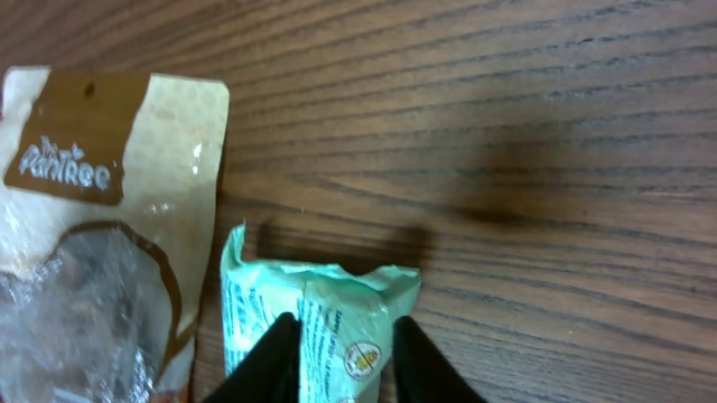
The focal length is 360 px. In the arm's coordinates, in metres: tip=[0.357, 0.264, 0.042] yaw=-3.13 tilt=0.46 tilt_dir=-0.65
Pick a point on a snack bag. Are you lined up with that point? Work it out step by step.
Snack bag: pixel (347, 307)
Where the gripper would land: (379, 301)
Gap right in the picture ≈ -0.009 m
Gap up in the picture ≈ -0.002 m
Picture right, in the arm's axes = (cos(yaw), sin(yaw)) = (cos(-3.13), sin(-3.13)) = (-1.000, -0.012)
Picture up, in the arm's axes = (-sin(yaw), cos(yaw)) = (0.012, -1.000)
Move = gap right × picture right + gap up × picture up = -0.009 × (-1.000, -0.012) + (-0.002) × (0.012, -1.000) = (0.009, 0.002) m
Target = tip + move = (0.357, 0.264) + (0.009, 0.002) = (0.366, 0.266) m
Length of the move = √(0.009² + 0.002²) = 0.009 m
Lined up (within 0.02 m)? 0.009 < 0.02, so yes
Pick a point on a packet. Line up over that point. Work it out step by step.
Packet: pixel (113, 134)
Where the gripper would land: (379, 301)
Gap right in the picture ≈ -0.136 m
Gap up in the picture ≈ 0.054 m
Picture right, in the arm's axes = (cos(yaw), sin(yaw)) = (cos(-3.13), sin(-3.13)) = (-1.000, -0.012)
Picture up, in the arm's axes = (-sin(yaw), cos(yaw)) = (0.012, -1.000)
Move = gap right × picture right + gap up × picture up = -0.136 × (-1.000, -0.012) + 0.054 × (0.012, -1.000) = (0.137, -0.052) m
Target = tip + move = (0.357, 0.264) + (0.137, -0.052) = (0.494, 0.212) m
Length of the move = √(0.137² + (-0.052)²) = 0.147 m
Lined up before moving (within 0.02 m)? 0.147 ≥ 0.02, so no
